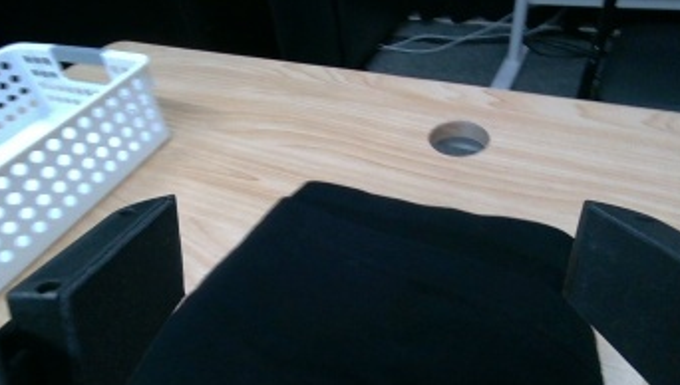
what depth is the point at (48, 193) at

Around 0.322 metres

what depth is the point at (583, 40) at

Around 1.785 metres

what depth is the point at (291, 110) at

Around 0.438 metres

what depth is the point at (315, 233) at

Around 0.263 metres

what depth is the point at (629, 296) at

Around 0.080 metres

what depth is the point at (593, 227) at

Around 0.088 metres

